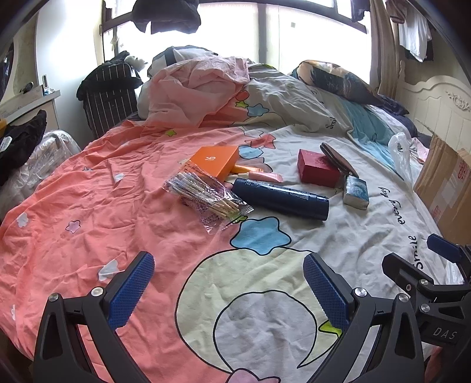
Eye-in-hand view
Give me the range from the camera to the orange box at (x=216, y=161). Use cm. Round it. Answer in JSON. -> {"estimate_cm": 29}
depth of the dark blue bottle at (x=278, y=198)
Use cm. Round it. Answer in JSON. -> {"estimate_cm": 23}
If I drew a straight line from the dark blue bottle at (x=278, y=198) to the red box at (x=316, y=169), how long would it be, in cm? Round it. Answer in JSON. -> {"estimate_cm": 10}
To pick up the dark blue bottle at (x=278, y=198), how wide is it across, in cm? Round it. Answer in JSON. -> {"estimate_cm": 3}
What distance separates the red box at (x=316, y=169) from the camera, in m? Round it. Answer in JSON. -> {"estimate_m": 0.27}
